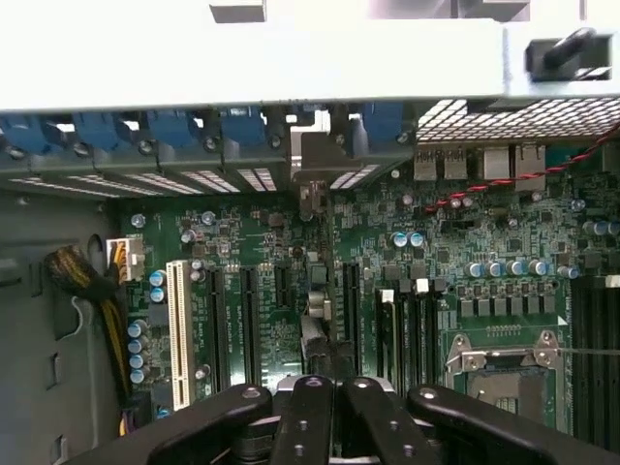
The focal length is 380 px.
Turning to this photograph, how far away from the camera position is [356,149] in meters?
0.123

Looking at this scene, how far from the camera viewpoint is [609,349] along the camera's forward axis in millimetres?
239

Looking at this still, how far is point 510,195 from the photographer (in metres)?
0.237

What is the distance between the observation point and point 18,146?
0.364 feet

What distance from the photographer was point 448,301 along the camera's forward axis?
236 millimetres

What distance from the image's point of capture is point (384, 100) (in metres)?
0.083

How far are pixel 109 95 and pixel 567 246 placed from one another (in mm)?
262

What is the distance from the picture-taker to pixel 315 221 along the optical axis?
23.3 cm

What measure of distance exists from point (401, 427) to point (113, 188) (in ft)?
0.519

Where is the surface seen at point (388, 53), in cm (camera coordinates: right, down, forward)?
(1.7, -4.0, 8.2)

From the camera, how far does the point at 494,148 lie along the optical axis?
0.207 metres

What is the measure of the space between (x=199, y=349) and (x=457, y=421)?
174 millimetres

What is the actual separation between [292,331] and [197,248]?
7.7 centimetres

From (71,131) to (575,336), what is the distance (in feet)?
0.944

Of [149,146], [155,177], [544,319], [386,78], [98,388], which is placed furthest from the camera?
[544,319]

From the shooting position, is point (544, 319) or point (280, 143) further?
point (544, 319)

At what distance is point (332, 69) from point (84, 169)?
0.088 meters

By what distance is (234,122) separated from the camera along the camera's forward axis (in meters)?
0.109

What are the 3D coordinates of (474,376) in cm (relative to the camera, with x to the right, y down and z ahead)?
(10.3, 8.7, 23.6)

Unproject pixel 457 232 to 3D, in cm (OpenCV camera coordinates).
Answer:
(9.2, -0.3, 23.6)

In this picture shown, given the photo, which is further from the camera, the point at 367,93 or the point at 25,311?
the point at 25,311

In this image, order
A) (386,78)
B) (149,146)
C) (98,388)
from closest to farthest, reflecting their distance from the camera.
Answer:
1. (386,78)
2. (149,146)
3. (98,388)

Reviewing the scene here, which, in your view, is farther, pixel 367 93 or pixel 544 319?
pixel 544 319
